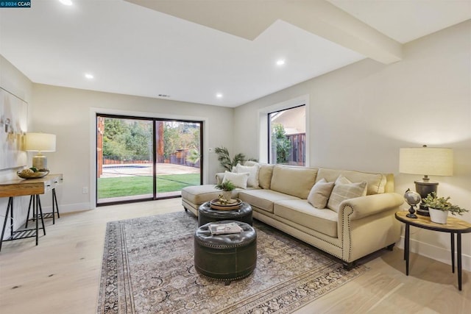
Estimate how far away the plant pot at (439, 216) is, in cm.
186.8
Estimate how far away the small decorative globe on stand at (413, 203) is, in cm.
206.4
